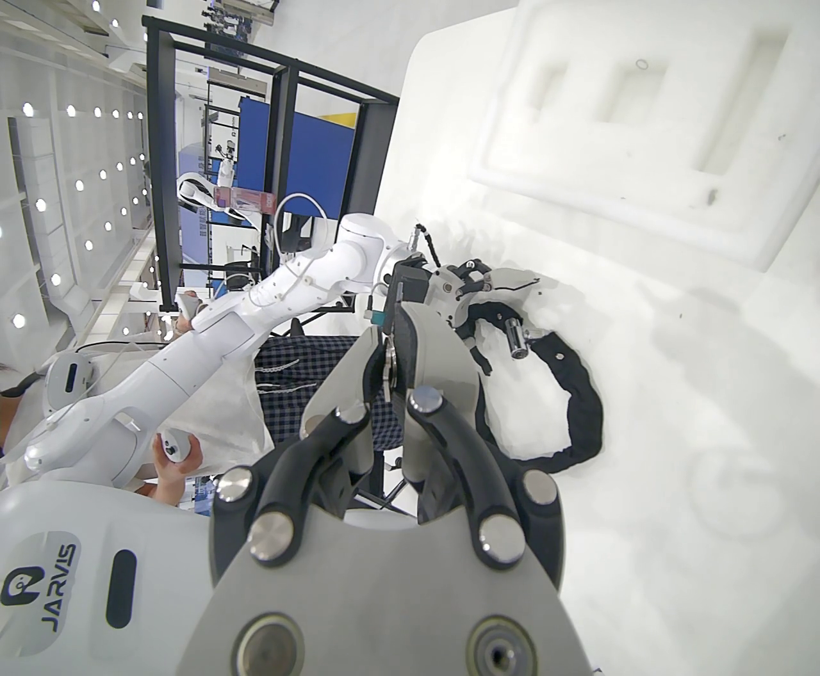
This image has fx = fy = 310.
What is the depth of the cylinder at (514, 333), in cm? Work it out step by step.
Actual size: about 5.1 cm
Endpoints: (510, 317), (521, 359)
Apparent size = sqrt((521 - 510)^2 + (359 - 317)^2) = 43 px
Distance from the camera = focal length * actual size / apparent size = 310 * 5.1 / 43 = 36.8 cm
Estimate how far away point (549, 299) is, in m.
0.346
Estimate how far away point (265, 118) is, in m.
1.668
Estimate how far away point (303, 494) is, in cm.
6.3
